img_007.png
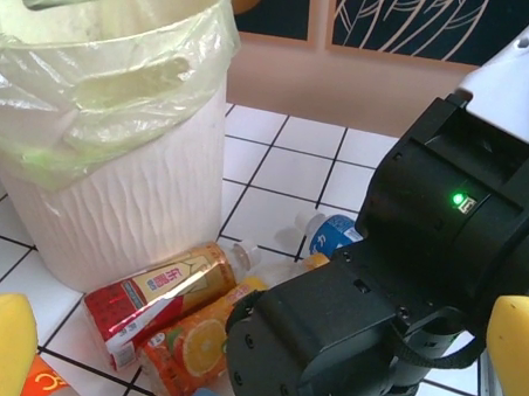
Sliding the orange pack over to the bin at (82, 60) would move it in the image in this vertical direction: up.
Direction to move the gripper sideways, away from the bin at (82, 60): right.
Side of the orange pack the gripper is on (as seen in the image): right
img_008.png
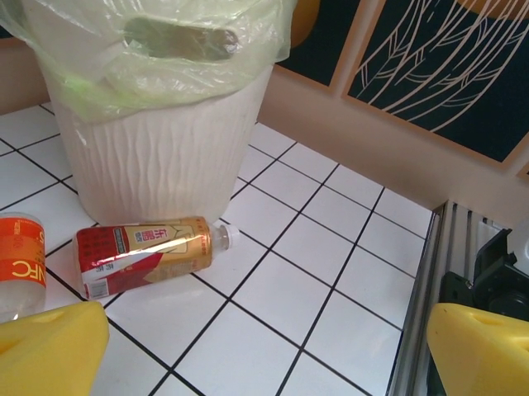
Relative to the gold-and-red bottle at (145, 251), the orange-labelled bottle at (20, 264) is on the left in the image.
